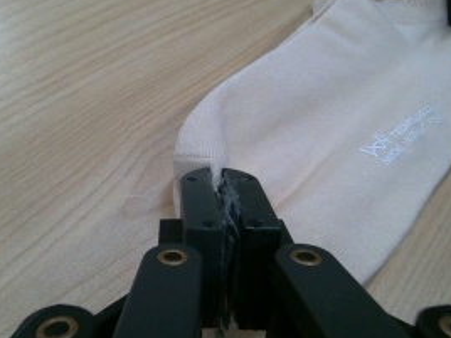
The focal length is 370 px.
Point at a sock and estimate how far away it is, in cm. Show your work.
Position in the image: (349, 116)
Endpoints: (270, 53), (435, 184)
Apparent size = √((435 - 270)² + (184 - 53)²) = 211 px
Physical size ≈ 7.9 cm
Distance from the camera = focal length · physical size / apparent size = 370 · 7.9 / 211 = 13.9 cm
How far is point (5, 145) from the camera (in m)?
0.120
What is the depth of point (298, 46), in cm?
13.9
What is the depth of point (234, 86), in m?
0.115
